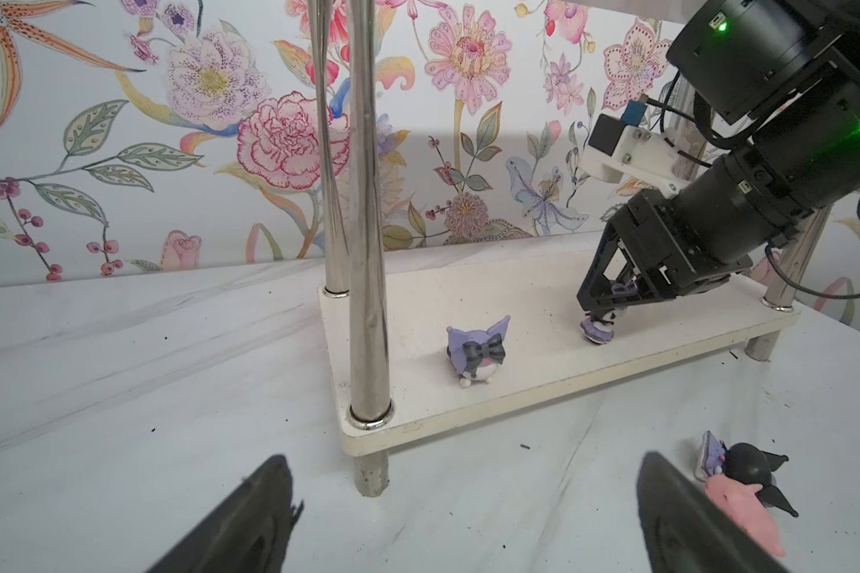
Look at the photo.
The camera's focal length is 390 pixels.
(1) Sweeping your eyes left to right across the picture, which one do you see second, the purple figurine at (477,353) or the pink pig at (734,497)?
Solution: the pink pig
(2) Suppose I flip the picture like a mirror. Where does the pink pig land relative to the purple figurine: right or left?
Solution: left
